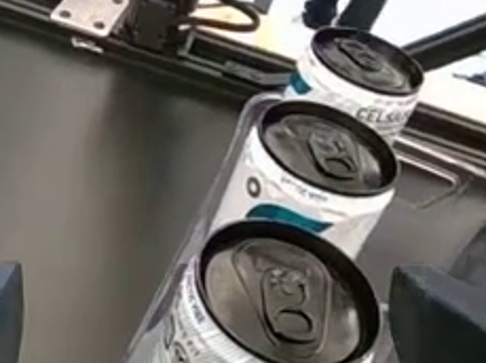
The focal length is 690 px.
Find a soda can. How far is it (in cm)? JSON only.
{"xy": [318, 167], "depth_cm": 24.5}
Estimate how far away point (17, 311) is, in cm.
10.3
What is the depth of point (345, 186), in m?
0.240
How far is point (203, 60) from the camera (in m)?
0.580
